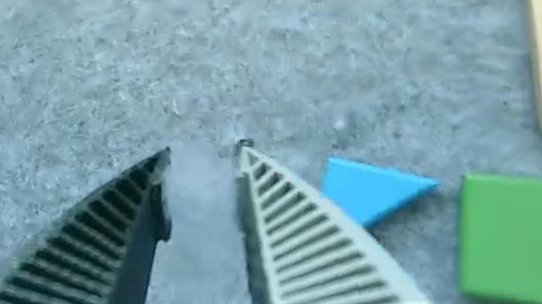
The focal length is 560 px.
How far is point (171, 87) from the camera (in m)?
0.222
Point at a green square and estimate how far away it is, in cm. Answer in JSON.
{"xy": [529, 240], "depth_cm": 15.6}
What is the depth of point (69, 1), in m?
0.254
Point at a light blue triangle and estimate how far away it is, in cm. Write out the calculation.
Location: (376, 188)
Edges: (370, 223), (381, 166)
Size in pixels = √((381 − 370)² + (223 − 166)²) = 58 px
Actual size ≈ 1.8 cm
Distance = focal length × actual size ÷ size in pixels = 560 × 1.8 ÷ 58 = 17.4 cm
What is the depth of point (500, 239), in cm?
15.9
